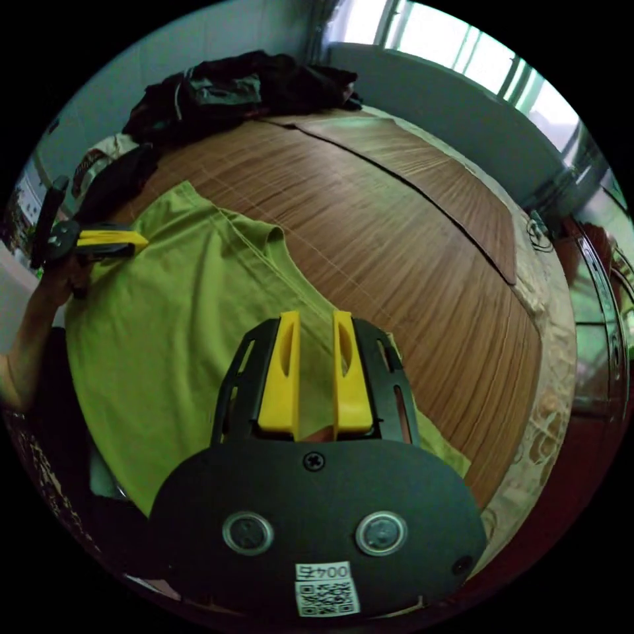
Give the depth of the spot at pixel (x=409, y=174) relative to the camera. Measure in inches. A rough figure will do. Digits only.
16
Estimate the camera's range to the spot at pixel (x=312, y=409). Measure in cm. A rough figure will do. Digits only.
21
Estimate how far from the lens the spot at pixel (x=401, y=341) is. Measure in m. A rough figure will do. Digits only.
0.26
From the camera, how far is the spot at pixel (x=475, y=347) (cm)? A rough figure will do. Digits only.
28
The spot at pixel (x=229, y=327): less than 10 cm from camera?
No
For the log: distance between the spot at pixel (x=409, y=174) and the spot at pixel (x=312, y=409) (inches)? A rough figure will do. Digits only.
26
